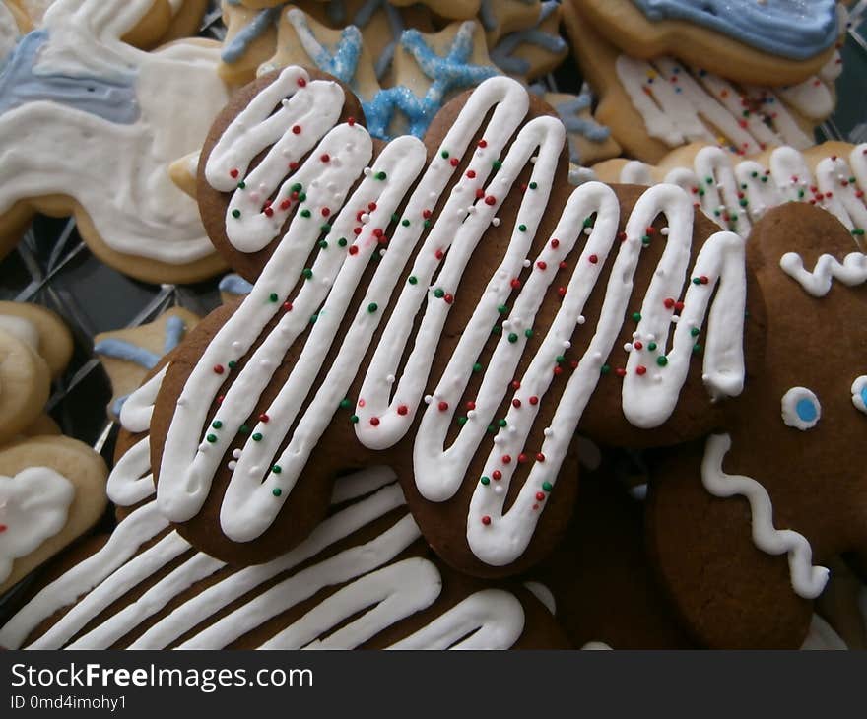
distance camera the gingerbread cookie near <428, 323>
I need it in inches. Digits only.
7.8
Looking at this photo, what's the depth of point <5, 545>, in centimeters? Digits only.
21.9
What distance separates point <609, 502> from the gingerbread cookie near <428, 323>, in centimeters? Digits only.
6.6
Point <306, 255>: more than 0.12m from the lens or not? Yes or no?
yes
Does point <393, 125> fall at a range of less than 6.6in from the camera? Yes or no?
no
